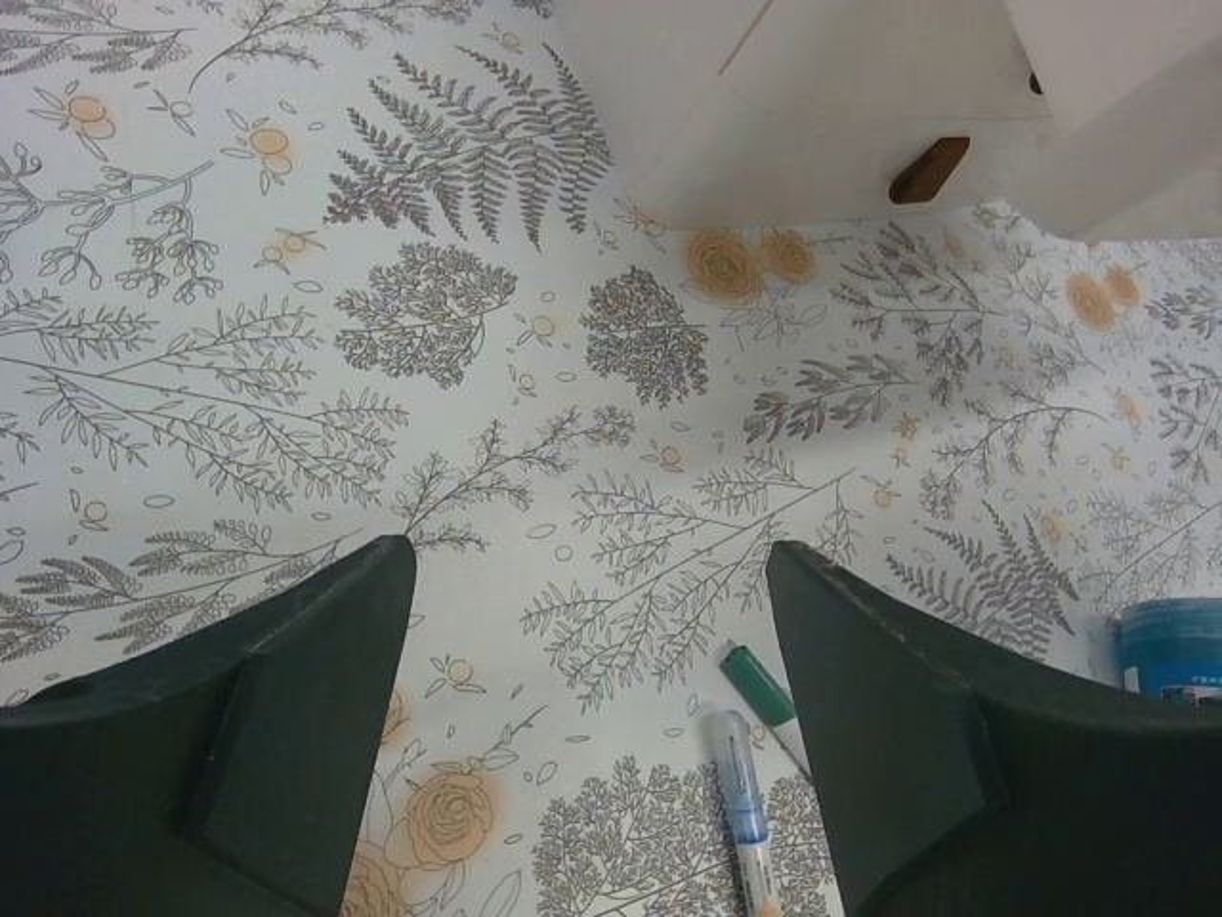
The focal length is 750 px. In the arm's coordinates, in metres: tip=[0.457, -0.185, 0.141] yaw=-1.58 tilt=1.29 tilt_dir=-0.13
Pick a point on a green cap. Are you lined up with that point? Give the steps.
Green cap: pixel (749, 677)
Going straight down, the gripper lands at: (455, 640)
Error right in the image: about 0.110 m
Error up in the image: about -0.008 m
Image right, in the arm's axes = (cos(yaw), sin(yaw)) = (cos(-1.58), sin(-1.58)) = (-0.009, -1.000)
Image up, in the arm's axes = (-sin(yaw), cos(yaw)) = (1.000, -0.009)
Move = error right * image right + error up * image up = 0.110 * (-0.009, -1.000) + (-0.008) * (1.000, -0.009) = (-0.009, -0.110) m
New position = tip + move = (0.457, -0.185) + (-0.009, -0.110) = (0.448, -0.295) m
Length of the move = sqrt((-0.009)^2 + (-0.110)^2) = 0.110 m
Lined up (within 0.02 m)? 0.110 >= 0.02, so no
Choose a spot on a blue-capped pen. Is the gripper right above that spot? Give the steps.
Blue-capped pen: pixel (728, 726)
Going straight down, the gripper lands at: (455, 640)
Error right in the image: about 0.096 m
Error up in the image: about -0.026 m
Image right, in the arm's axes = (cos(yaw), sin(yaw)) = (cos(-1.58), sin(-1.58)) = (-0.009, -1.000)
Image up, in the arm's axes = (-sin(yaw), cos(yaw)) = (1.000, -0.009)
Move = error right * image right + error up * image up = 0.096 * (-0.009, -1.000) + (-0.026) * (1.000, -0.009) = (-0.027, -0.096) m
New position = tip + move = (0.457, -0.185) + (-0.027, -0.096) = (0.430, -0.281) m
Length of the move = sqrt((-0.027)^2 + (-0.096)^2) = 0.100 m
Lined up (within 0.02 m)? 0.100 >= 0.02, so no
